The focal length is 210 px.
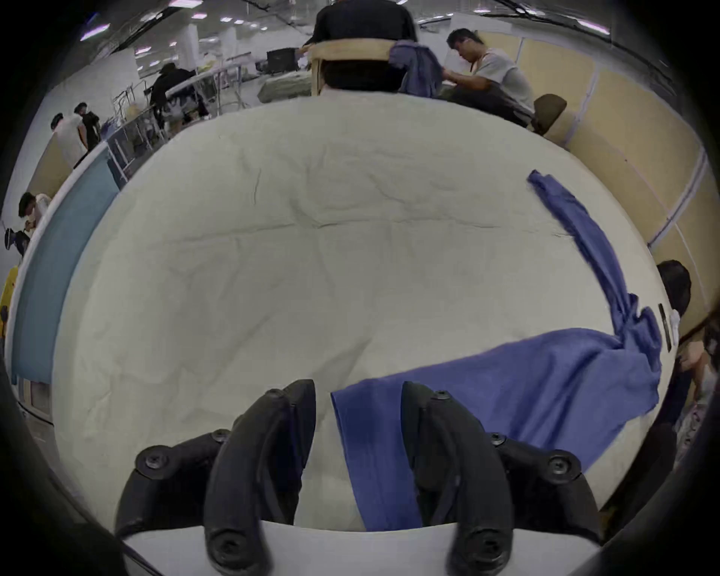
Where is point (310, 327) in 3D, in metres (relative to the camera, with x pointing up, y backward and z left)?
(-0.027, -0.145, 0.035)

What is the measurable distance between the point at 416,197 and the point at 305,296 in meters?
0.161

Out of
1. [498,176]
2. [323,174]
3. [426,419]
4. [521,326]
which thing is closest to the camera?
[426,419]

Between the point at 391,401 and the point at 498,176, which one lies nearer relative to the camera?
the point at 391,401

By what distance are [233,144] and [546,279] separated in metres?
0.534

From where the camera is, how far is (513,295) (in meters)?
0.164

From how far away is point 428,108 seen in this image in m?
0.448

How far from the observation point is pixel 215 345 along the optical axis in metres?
0.134

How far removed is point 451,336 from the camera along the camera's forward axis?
0.475 feet

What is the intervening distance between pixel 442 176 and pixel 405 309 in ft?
0.671

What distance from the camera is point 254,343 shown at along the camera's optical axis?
13.7 cm

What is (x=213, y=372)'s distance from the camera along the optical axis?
124mm

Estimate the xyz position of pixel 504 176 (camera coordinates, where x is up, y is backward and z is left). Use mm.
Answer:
(189, -271, -242)

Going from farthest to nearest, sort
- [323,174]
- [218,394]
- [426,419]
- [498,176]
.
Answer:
[498,176], [323,174], [218,394], [426,419]

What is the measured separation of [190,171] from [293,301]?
34.3 centimetres

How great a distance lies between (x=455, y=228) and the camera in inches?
7.79

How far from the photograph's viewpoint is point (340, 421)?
11.5 cm

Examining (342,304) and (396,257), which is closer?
(342,304)

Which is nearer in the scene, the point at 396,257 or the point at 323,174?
the point at 396,257

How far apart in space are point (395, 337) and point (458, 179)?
9.38 inches

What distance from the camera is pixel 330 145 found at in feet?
0.909

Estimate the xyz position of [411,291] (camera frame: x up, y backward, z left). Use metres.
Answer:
(-0.001, -0.162, -0.040)

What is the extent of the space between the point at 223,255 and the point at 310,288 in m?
0.096
